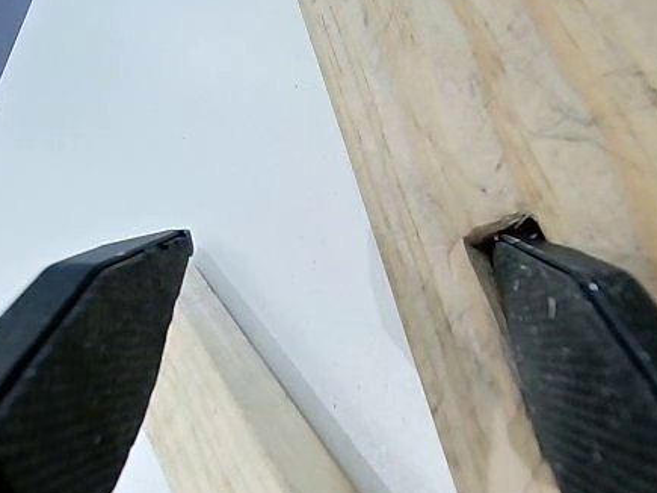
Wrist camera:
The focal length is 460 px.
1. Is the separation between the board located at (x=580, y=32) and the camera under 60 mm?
Nope
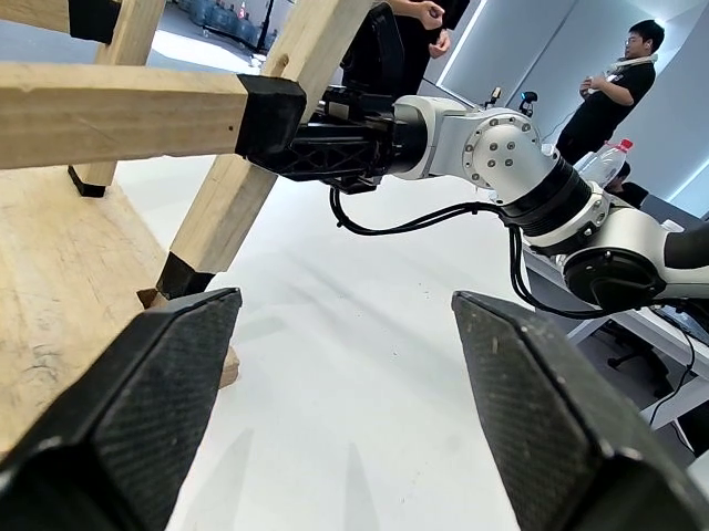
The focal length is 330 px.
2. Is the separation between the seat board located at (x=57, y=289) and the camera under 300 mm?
Yep
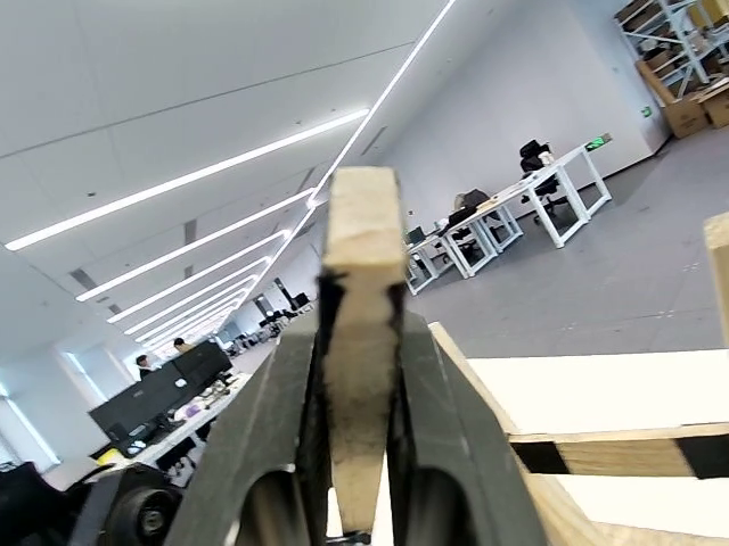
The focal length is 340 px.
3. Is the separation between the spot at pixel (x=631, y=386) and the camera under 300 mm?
Nope
